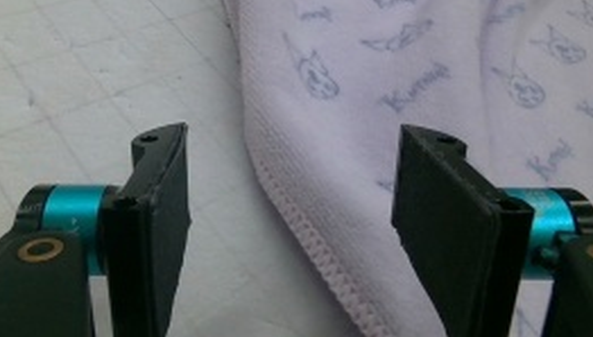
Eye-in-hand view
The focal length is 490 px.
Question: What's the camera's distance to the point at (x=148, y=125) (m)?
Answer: 0.145 m

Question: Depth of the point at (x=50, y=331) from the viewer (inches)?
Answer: 2.1 in

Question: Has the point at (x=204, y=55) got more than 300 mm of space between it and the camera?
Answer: nope

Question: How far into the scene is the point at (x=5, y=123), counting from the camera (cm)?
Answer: 12.9 cm

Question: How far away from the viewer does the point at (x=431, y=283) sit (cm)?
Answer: 8.8 cm

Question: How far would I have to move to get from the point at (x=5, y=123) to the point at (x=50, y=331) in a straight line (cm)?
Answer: 9.8 cm

